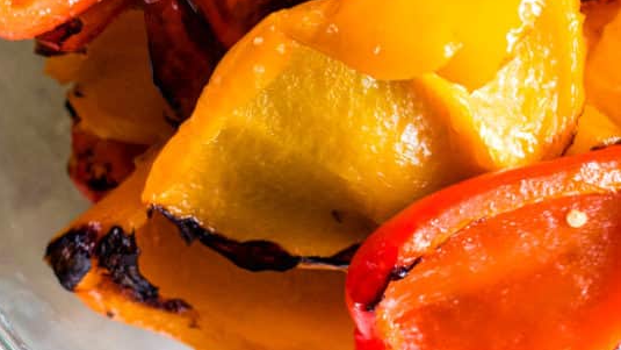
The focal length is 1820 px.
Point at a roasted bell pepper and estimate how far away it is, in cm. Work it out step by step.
Location: (373, 105)
Edge pixels: (147, 201), (579, 20)
Size in pixels = sqrt((579 - 147)**2 + (201 - 20)**2) = 468 px
True size ~ 8.9 cm
Distance from the camera = focal length * true size / size in pixels = 1820 * 8.9 / 468 = 34.6 cm
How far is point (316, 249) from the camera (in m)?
0.36
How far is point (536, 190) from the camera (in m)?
0.34
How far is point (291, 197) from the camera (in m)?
0.36
